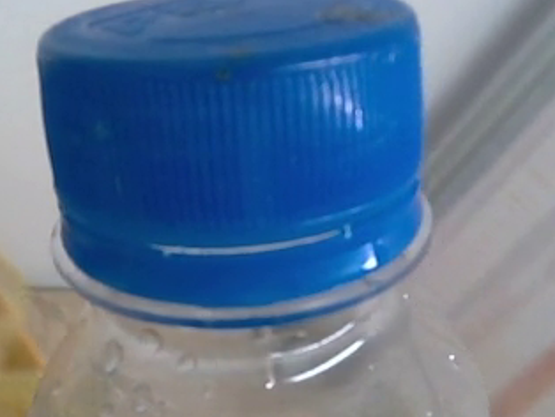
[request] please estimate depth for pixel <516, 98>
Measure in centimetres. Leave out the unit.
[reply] 82.2
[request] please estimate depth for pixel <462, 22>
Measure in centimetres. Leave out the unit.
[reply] 80.5
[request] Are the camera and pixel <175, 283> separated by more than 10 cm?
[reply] No.
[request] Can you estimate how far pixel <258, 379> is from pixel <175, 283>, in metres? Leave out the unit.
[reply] 0.013
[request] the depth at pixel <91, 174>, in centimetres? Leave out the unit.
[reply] 6.0
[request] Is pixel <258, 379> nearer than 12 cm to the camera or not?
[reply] Yes.
